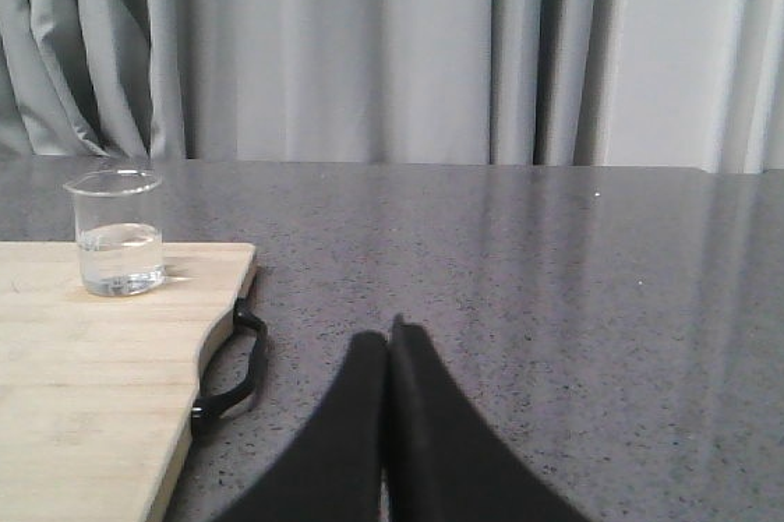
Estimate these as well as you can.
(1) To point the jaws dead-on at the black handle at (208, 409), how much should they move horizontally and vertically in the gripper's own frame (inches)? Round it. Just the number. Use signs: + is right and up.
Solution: -3, -5
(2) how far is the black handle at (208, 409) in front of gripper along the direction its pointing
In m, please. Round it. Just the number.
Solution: 0.14
